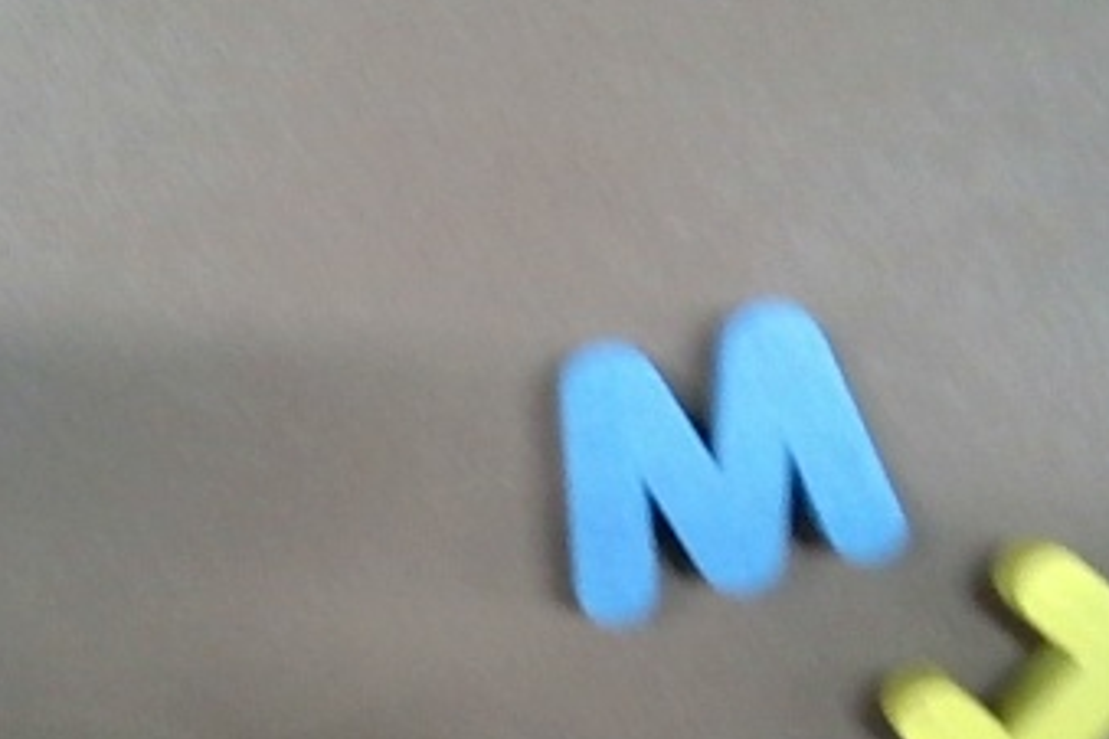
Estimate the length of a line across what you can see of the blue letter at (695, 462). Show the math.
True size ≈ 3.5 cm
Endpoints: (565, 495), (863, 420)
Size in the image = √((863 - 565)² + (495 - 420)²) = 307 px
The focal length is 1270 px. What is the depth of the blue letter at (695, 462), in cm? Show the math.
Depth = focal length × true size / size in the image = 1270 × 3.5 / 307 = 14.5 cm
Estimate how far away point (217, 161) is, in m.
0.153
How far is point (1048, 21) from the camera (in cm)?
14.6
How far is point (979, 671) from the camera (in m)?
0.151
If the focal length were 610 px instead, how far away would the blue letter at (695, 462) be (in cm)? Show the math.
Depth = focal length × true size / size in the image = 610 × 3.5 / 307 = 7.0 cm
